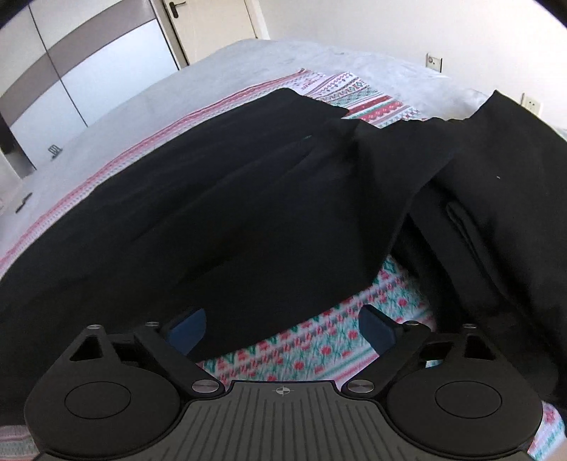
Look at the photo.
Relative to the spot at pixel (474, 256), how far back does the spot at pixel (314, 290) sit?
Options: 3.4 cm | 2.0 cm | 6.0 cm
6.0 cm
Between the spot at pixel (366, 188) and the spot at pixel (433, 198), which is nearer the lens?
Options: the spot at pixel (366, 188) | the spot at pixel (433, 198)
the spot at pixel (433, 198)
the depth at the spot at pixel (178, 83)?
Options: 78.2 cm | 35.8 cm | 16.4 cm
78.2 cm
Please report the distance between the lens and the spot at pixel (75, 301).
Options: 39.4 cm | 65.6 cm | 23.6 cm | 14.2 cm
23.6 cm
Camera distance of the spot at pixel (351, 78)?
Options: 67.5 cm | 40.1 cm | 23.8 cm
40.1 cm
Taking depth into account, what's the distance between the spot at pixel (366, 188) and the spot at pixel (433, 198)?
Options: 6.3 cm | 4.2 cm | 2.8 cm
6.3 cm
